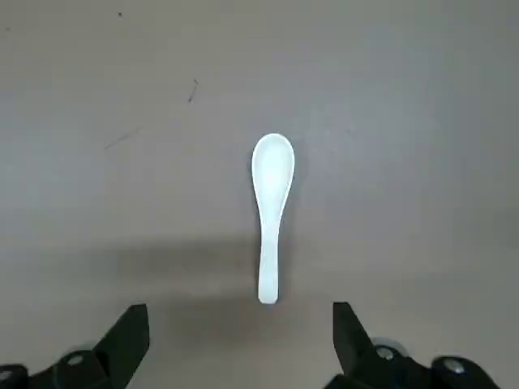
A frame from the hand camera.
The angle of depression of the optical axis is 89°.
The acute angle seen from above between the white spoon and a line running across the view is 90°.
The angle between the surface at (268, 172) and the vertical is 86°.
